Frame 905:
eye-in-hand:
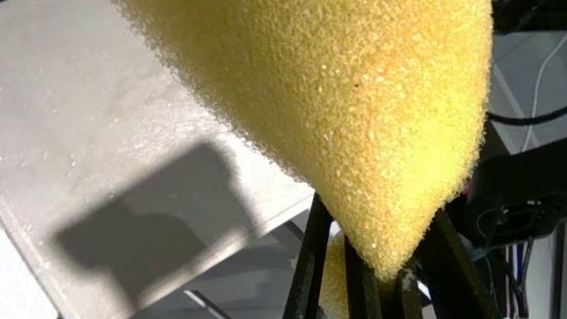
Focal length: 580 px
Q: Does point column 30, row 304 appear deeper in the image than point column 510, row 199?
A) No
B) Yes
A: A)
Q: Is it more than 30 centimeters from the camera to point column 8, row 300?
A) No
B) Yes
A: B)
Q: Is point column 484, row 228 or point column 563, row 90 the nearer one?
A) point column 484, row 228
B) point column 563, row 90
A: A)
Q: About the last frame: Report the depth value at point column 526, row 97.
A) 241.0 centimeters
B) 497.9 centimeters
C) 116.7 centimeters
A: C)
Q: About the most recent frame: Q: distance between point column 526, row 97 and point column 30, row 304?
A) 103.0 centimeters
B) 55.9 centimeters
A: A)
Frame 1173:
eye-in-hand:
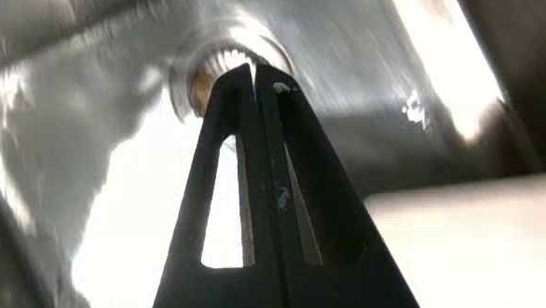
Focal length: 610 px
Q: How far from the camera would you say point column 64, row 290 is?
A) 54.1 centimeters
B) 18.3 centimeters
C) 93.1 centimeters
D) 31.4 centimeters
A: A)
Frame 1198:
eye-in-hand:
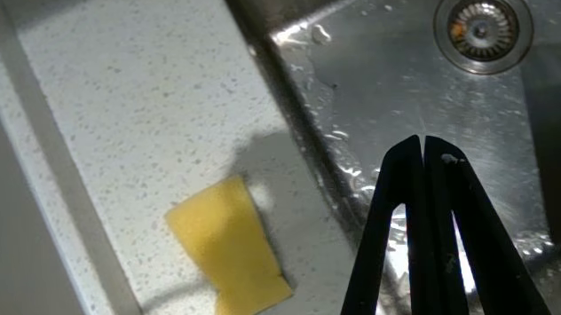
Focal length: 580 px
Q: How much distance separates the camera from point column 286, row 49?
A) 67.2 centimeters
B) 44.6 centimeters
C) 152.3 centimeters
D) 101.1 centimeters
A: A)
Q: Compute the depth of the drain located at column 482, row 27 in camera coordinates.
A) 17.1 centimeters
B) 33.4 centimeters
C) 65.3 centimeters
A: C)
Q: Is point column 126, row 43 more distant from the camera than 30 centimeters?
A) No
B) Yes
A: B)
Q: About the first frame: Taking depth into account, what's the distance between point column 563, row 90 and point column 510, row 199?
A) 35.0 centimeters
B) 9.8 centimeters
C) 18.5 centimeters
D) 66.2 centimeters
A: D)
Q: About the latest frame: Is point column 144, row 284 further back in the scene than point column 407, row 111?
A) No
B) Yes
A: A)
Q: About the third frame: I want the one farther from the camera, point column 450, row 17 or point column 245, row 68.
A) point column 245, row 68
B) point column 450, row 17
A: B)
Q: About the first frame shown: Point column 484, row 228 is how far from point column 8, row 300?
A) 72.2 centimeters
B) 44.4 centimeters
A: B)
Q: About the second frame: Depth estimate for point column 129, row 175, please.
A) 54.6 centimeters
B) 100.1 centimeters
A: A)
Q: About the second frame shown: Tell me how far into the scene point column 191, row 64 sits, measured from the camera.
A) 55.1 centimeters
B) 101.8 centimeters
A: A)
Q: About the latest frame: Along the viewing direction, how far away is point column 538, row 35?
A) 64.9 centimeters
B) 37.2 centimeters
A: A)
